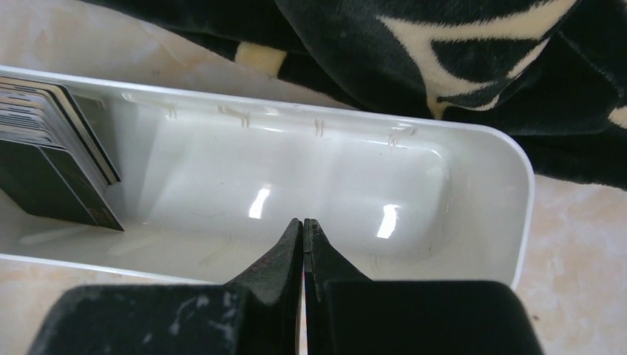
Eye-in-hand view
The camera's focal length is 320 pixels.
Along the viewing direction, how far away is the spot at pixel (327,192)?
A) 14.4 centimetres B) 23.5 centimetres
B)

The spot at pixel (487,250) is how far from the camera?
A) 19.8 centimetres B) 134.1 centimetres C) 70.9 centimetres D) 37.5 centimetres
A)

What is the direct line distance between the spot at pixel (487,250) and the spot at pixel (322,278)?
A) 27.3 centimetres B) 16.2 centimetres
B)

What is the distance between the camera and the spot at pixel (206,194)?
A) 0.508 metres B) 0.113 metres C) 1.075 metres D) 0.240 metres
D)

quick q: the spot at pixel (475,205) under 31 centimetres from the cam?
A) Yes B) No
A)

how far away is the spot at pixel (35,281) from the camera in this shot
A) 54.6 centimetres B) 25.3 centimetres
B)

